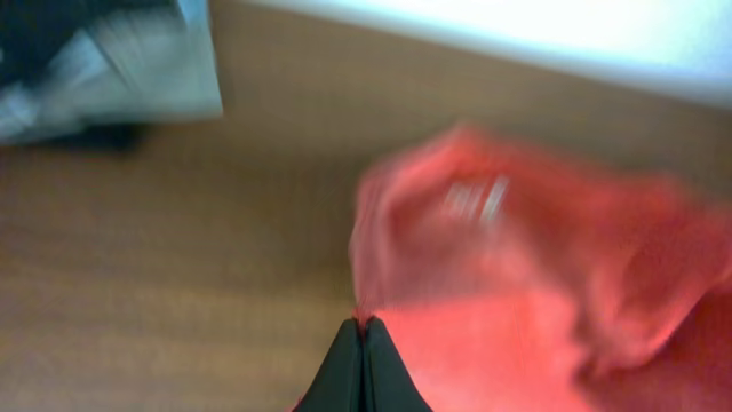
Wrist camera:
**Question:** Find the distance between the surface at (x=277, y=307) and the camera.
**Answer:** roughly 37.2 centimeters

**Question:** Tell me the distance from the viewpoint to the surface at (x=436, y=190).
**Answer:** roughly 46.0 centimeters

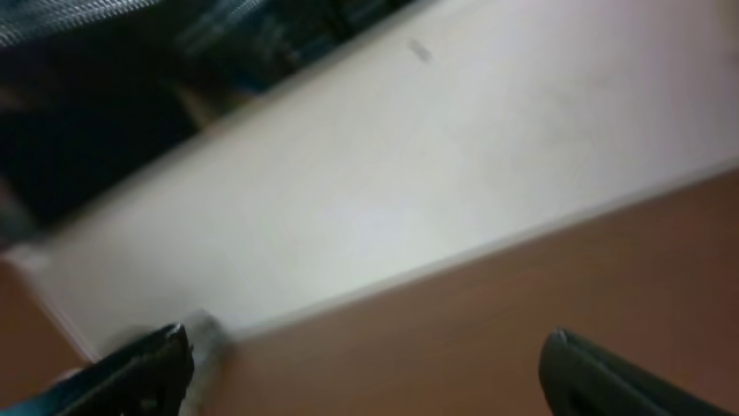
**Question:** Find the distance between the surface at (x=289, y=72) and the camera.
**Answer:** roughly 62.7 centimeters

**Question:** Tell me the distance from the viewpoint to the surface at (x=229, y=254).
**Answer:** roughly 74.5 centimeters

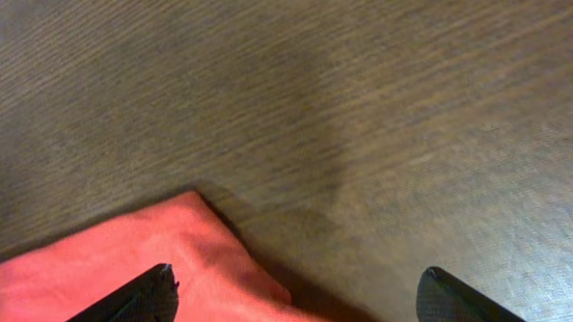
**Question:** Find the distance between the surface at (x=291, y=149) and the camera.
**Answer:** roughly 14.9 centimeters

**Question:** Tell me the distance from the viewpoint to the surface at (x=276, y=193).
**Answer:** roughly 15.3 centimeters

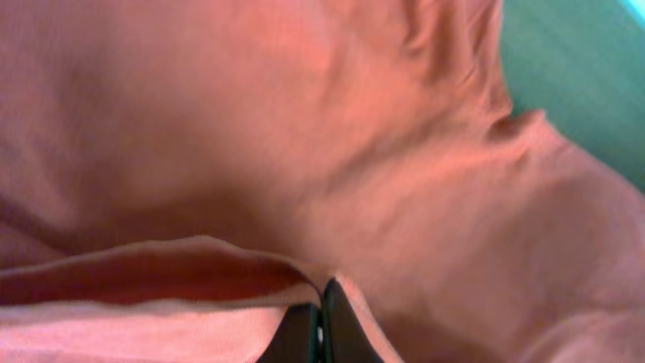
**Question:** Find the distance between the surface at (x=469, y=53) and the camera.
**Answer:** roughly 23.0 centimeters

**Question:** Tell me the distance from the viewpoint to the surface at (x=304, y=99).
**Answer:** roughly 18.0 centimeters

